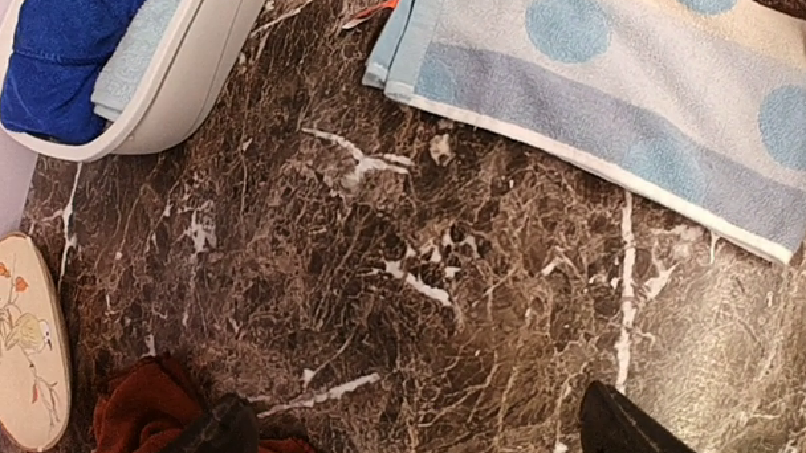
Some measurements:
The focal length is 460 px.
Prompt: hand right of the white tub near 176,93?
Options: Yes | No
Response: Yes

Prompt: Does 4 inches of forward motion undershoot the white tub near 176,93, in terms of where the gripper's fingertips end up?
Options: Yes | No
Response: Yes

